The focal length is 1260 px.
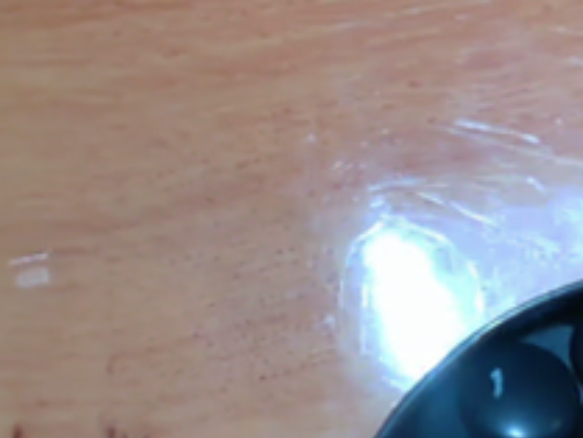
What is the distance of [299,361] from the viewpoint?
0.261 m

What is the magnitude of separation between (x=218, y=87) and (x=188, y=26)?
0.015 m

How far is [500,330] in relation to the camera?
0.218 m

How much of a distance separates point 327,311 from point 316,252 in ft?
0.042

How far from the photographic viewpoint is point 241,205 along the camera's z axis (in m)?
0.269

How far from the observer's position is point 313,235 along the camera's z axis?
26.6 centimetres

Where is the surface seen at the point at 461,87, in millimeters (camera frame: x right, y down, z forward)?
(36, -28, 270)

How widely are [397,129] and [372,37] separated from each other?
0.069ft

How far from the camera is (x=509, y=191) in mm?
264

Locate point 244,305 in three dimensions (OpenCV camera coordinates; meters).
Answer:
(-0.010, 0.018, 0.264)

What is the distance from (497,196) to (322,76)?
0.046 meters

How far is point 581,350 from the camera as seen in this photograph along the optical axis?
222 mm

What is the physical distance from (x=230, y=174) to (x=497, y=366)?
3.10 inches

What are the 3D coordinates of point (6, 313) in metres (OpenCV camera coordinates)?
(-0.060, 0.020, 0.268)

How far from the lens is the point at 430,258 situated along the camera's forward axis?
10.36 inches

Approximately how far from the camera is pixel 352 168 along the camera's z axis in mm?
268

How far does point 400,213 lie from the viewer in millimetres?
266

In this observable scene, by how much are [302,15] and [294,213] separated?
0.043 meters
